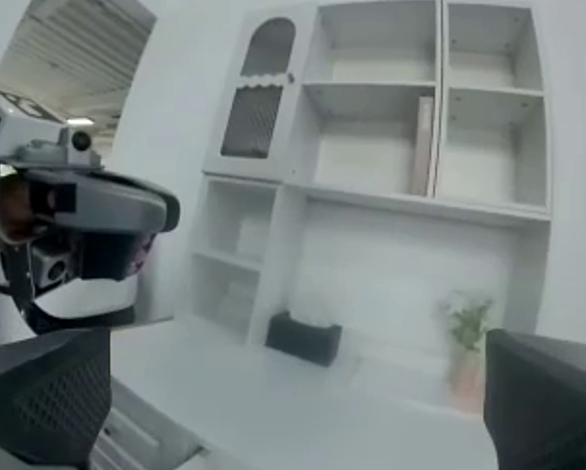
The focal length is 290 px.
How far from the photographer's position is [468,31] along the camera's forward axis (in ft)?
2.461

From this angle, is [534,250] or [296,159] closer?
[534,250]

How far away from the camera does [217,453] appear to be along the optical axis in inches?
17.38

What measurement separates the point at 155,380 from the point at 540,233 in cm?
96.5

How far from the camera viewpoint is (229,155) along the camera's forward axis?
0.898 metres

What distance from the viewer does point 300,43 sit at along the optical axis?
83.0 centimetres

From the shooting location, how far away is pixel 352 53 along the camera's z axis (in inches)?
40.41

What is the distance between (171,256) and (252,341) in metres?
0.634

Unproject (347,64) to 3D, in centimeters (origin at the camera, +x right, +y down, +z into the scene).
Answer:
(22.0, -67.8, 103.7)

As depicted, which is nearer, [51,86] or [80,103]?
[51,86]

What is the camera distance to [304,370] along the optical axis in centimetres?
79.3

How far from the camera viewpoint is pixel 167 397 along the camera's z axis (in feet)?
1.754

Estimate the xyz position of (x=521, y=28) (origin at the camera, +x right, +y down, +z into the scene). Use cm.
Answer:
(74.4, -63.6, 64.8)

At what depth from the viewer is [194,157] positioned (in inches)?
50.08

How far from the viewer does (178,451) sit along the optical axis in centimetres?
47.7

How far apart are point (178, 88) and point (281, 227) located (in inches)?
42.10

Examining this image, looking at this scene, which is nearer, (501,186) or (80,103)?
(501,186)

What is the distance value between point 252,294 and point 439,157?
78.0cm

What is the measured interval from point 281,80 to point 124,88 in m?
3.385

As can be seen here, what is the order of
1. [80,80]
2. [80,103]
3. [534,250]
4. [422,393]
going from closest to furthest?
1. [534,250]
2. [422,393]
3. [80,80]
4. [80,103]

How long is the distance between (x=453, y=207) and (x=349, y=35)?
0.775 m

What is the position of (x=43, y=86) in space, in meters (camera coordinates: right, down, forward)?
(-3.762, -2.082, 3.209)

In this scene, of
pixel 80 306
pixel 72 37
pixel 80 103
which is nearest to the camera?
pixel 80 306
